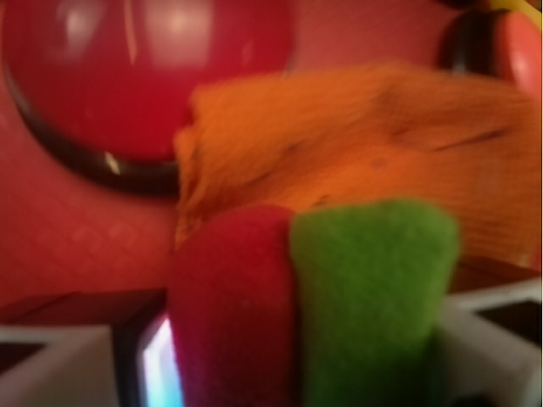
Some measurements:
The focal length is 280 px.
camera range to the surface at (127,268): 9 cm.
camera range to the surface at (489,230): 6 cm.
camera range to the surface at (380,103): 6 cm.
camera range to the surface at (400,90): 6 cm.
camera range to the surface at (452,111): 7 cm.
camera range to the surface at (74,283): 9 cm.
